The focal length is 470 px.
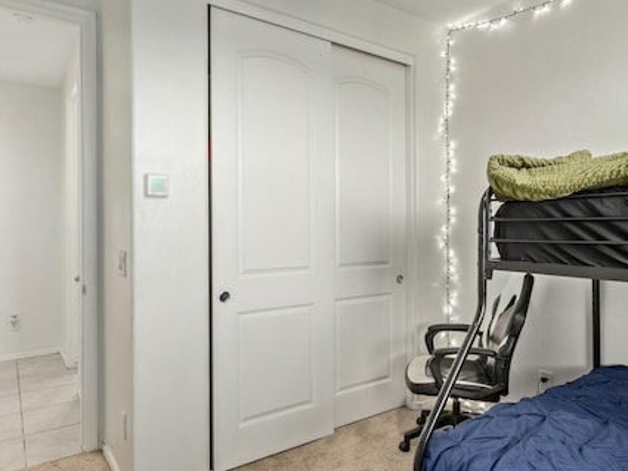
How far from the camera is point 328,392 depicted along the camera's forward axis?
2.75 metres

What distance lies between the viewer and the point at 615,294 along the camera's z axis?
2.37m

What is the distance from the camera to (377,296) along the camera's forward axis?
3.01 meters

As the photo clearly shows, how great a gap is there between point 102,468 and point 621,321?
2.79m

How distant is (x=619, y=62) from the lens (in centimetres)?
236

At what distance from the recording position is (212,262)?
2.32 m

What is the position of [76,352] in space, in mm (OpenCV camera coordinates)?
(-2065, 1015, 4157)

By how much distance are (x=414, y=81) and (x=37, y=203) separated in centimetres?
377

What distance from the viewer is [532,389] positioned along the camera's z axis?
279 cm

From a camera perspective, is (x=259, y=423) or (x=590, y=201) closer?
(x=590, y=201)

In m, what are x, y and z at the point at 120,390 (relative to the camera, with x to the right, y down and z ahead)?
(-0.93, 0.75, 2.31)

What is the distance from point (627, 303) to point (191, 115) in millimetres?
2370

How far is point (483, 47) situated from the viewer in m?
3.03

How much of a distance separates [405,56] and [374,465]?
2.49m

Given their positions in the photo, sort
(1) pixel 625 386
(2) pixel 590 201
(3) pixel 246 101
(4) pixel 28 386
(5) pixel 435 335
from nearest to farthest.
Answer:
1. (2) pixel 590 201
2. (1) pixel 625 386
3. (3) pixel 246 101
4. (5) pixel 435 335
5. (4) pixel 28 386

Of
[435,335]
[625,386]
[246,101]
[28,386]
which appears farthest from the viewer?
[28,386]

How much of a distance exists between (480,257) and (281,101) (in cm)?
142

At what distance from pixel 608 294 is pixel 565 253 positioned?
1261 mm

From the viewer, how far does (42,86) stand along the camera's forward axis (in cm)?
462

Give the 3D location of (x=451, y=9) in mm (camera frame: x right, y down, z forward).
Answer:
(912, -1496, 3022)

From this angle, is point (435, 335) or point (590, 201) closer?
point (590, 201)

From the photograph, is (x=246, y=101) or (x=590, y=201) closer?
(x=590, y=201)

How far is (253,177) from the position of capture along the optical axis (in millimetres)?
2443
